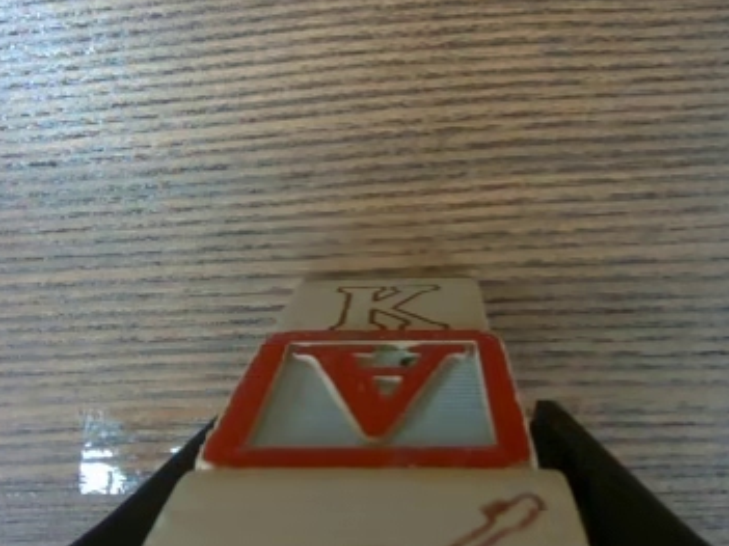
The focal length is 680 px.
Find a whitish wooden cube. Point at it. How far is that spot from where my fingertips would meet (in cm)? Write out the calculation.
Where the fingertips would meet: pixel (397, 433), depth: about 9.5 cm
Whitish wooden cube: pixel (246, 515), depth: about 5.2 cm
Ahead = object depth - fingertip depth = 5.2 - 9.5 = -4.3 cm
Right of the fingertips: about -1.2 cm
Down from the fingertips: about -0.9 cm
Total distance = sqrt(ahead^2 + right^2 + down^2) = sqrt((-4.3)^2 + (-1.2)^2 + (-0.9)^2) = 4.6 cm
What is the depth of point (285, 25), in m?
0.109
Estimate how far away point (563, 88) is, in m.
0.109
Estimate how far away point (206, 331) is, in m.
0.119
